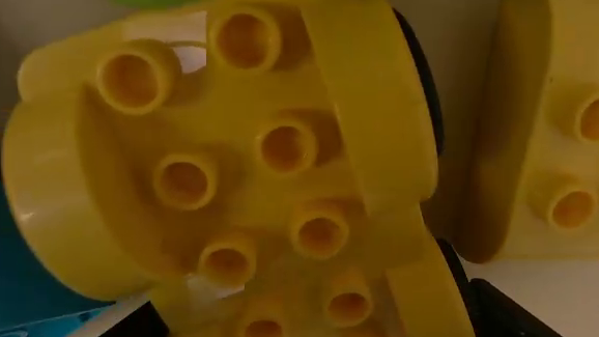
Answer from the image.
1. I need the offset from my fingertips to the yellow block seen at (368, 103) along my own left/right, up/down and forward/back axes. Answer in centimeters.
0.5 centimeters to the right, then 5.6 centimeters up, then 2.0 centimeters back
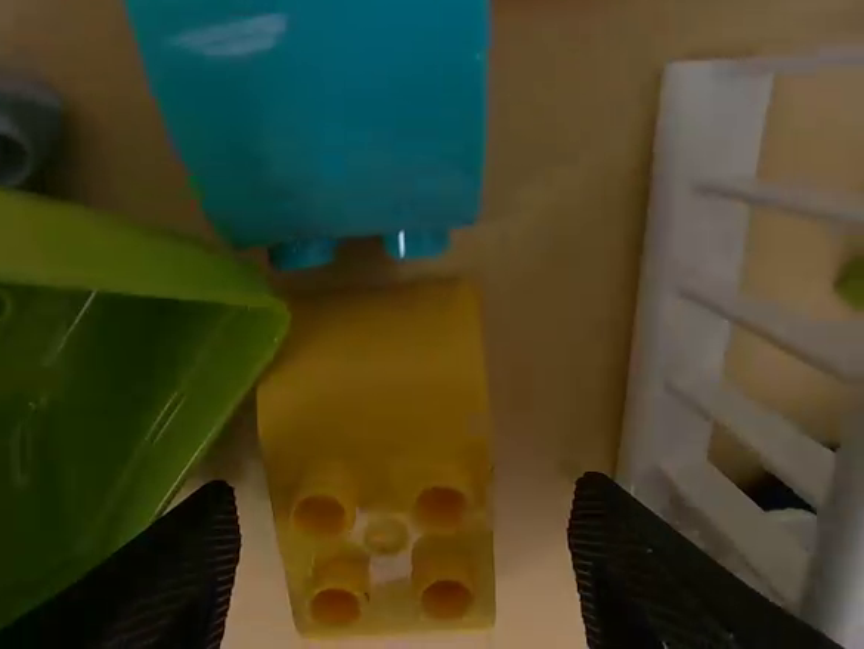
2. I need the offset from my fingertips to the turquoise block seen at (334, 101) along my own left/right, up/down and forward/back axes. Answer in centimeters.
0.8 centimeters to the left, then 6.5 centimeters up, then 0.7 centimeters back
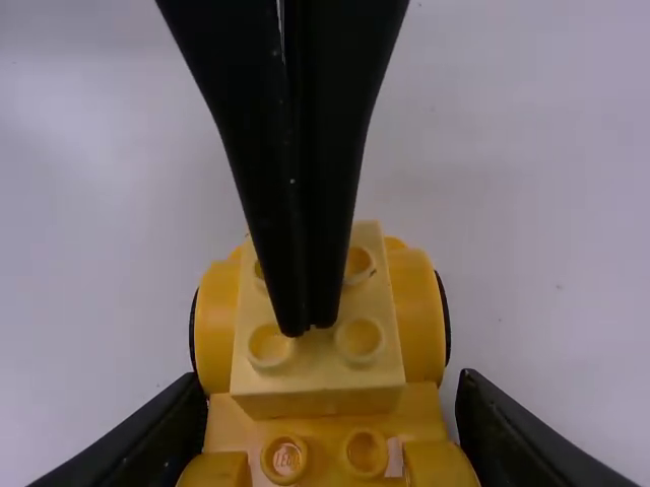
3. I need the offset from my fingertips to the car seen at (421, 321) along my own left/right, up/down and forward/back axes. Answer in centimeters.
1.9 centimeters to the right, then 2.2 centimeters up, then 0.1 centimeters back
